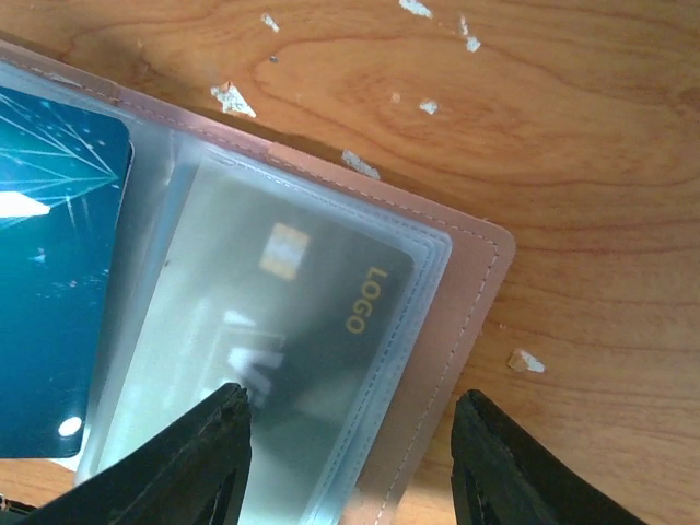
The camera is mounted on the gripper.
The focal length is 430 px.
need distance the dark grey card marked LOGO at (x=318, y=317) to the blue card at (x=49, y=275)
6.0 centimeters

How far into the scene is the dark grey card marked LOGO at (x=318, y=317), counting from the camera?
10.2 centimeters

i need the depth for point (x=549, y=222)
9.3 centimeters

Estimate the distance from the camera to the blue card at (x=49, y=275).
9.3 centimeters

